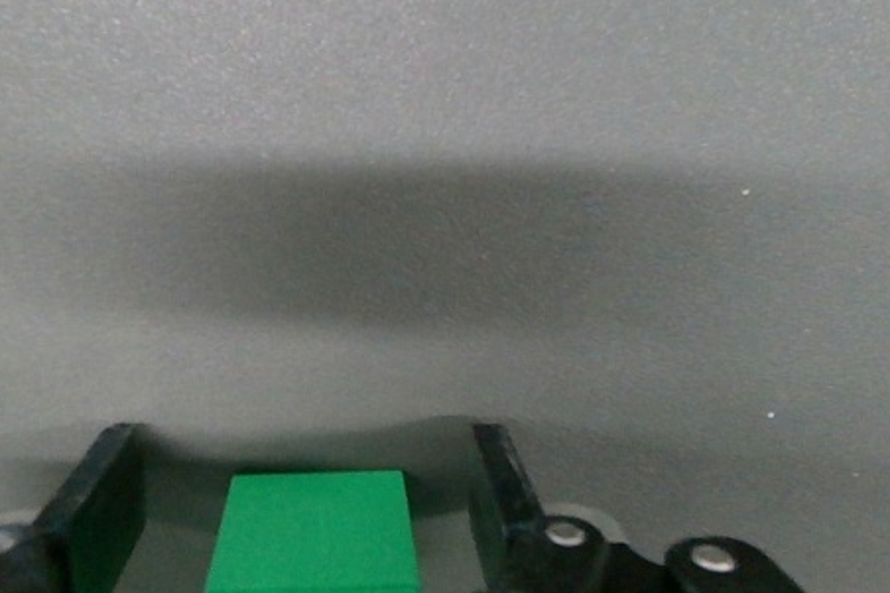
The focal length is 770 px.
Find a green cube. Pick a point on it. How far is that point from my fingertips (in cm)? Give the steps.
Where the fingertips would meet: at (306, 492), depth ≈ 16.4 cm
Green cube: at (312, 562), depth ≈ 12.6 cm
Forward = object depth - fingertip depth = 12.6 - 16.4 = -3.8 cm
Right of the fingertips ≈ 0.3 cm
Down from the fingertips ≈ -0.3 cm
Distance = √(forward² + right² + down²) = √((-3.8)² + 0.3² + (-0.3)²) = 3.8 cm
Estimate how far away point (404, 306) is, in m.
0.143
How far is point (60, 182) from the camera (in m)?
0.137
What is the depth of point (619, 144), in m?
0.138
